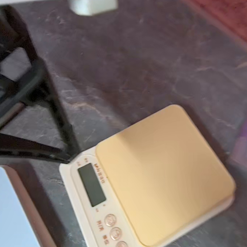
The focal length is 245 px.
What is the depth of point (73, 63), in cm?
38.6
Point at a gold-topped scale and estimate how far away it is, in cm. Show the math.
Location: (163, 176)
Endpoints: (81, 231), (213, 151)
Apparent span = √((213 − 81)² + (231 − 151)²) = 154 px
True span ≈ 17.5 cm
Depth = focal length × true span ÷ apparent span = 245 × 17.5 ÷ 154 = 27.8 cm
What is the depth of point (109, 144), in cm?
29.8
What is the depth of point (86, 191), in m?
0.287
